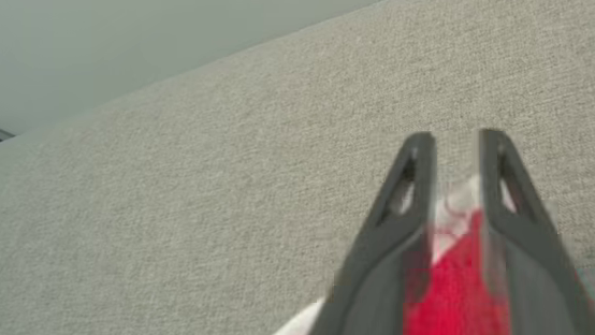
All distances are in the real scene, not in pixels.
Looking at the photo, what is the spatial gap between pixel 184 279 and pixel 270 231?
4.6cm

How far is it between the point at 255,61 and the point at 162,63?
1.965 ft

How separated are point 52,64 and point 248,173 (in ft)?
2.48

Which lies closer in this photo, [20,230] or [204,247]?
[204,247]

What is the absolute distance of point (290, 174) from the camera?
9.77 inches

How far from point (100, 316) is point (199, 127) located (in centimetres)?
10.1

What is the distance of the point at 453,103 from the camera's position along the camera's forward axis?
0.21 metres

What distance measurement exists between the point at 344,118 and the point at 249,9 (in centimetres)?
54.9

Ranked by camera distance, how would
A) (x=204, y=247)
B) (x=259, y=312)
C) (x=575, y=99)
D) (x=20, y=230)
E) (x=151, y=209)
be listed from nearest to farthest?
(x=575, y=99) < (x=259, y=312) < (x=204, y=247) < (x=151, y=209) < (x=20, y=230)

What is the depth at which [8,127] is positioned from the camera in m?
1.09

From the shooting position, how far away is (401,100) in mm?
229

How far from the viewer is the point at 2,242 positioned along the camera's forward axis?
0.37m

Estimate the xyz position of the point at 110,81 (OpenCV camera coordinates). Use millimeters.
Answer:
(-293, -142, 941)

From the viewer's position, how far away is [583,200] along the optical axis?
16.0 centimetres

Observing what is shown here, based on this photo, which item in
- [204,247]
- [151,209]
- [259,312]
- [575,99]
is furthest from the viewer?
[151,209]

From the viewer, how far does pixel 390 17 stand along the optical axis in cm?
26.3

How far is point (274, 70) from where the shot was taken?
0.977ft

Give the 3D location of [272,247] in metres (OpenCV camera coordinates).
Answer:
(-0.009, 0.033, 0.234)

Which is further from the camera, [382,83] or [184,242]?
[184,242]

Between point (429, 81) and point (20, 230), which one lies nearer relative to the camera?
point (429, 81)

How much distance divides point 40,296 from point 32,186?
9.5cm

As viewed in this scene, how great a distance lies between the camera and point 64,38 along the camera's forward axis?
85.2cm

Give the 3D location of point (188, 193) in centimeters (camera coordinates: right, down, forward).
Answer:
(-5.1, 1.2, 28.5)
